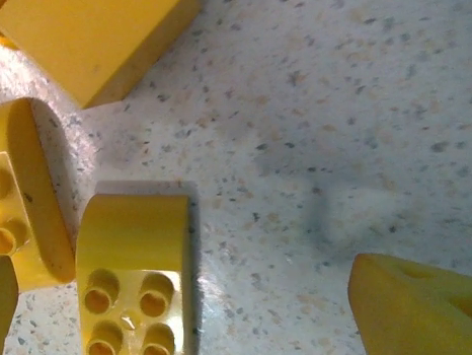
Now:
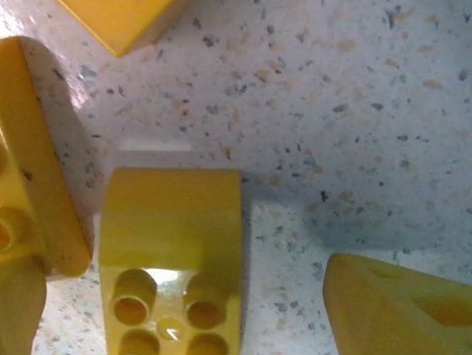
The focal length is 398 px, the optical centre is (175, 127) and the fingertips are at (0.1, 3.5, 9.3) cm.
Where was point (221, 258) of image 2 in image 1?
[168, 261]
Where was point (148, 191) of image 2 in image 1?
[116, 210]
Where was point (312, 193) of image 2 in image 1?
[246, 214]
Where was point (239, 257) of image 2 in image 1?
[186, 264]
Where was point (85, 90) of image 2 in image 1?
[73, 135]
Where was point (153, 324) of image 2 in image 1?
[116, 314]
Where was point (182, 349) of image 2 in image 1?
[139, 337]
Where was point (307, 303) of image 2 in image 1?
[250, 310]
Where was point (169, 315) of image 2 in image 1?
[128, 307]
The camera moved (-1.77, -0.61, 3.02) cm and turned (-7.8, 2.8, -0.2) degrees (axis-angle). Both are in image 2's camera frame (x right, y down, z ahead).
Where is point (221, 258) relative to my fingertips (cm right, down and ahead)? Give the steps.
Same point in image 1: (168, 261)
Lens distortion: small
Corrected for the turn = (168, 261) rotated by (7.8, -2.8, 0.2) degrees = (149, 203)
Shift in x = 149 - 221 = -72 px
Pixels from centre = 149 - 175 = -26 px
Depth = (focal length * move right - pixels from centre * move ahead) / shift = (398 * (-1.77) - (-26) * 3.02) / (-72) = (-704.46 - (-78.52)) / (-72) = -625.94 / (-72) = 8.7 cm
Right of the camera = (x - centre x) * depth / focal length = (221 - 175) * 8.7 / 398 = 1.0 cm
Down from the camera = (y - centre y) * depth / focal length = (258 - 127) * 8.7 / 398 = 2.9 cm
Offset = (right, down, depth) - fingertips = (1.0, 2.9, 8.7) - (0.1, 3.5, 9.3) = (0.9, -0.6, -0.6) cm
Between the fingers? yes
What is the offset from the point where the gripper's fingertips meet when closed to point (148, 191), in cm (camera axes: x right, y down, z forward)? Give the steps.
Same point in image 1: (116, 210)
Lens distortion: small
Corrected for the turn = (116, 210) rotated by (7.8, -2.8, 0.2) degrees = (97, 155)
Shift in x = 97 - 148 = -51 px
Pixels from centre = 97 - 175 = -78 px
Depth = (focal length * move right - pixels from centre * move ahead) / shift = (398 * (-1.77) - (-78) * 3.02) / (-51) = (-704.46 - (-235.56)) / (-51) = -468.9 / (-51) = 9.2 cm
Right of the camera = (x - centre x) * depth / focal length = (148 - 175) * 9.2 / 398 = -0.6 cm
Down from the camera = (y - centre y) * depth / focal length = (191 - 127) * 9.2 / 398 = 1.5 cm
Offset = (right, down, depth) - fingertips = (-0.6, 1.5, 9.2) - (0.1, 3.5, 9.3) = (-0.7, -2.0, -0.1) cm
Between the fingers? no
